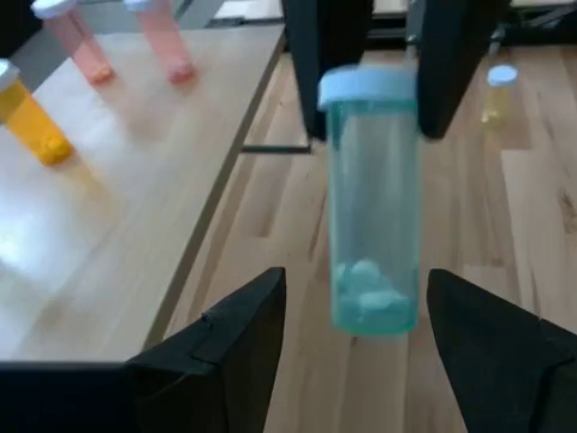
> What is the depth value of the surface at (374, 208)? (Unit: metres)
0.097 m.
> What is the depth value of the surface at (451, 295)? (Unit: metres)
0.085 m.
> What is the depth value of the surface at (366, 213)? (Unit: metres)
0.098 m.
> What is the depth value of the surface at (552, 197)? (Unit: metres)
0.339 m.
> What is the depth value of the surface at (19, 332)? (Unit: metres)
0.193 m.
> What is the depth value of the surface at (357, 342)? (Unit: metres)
0.300 m.
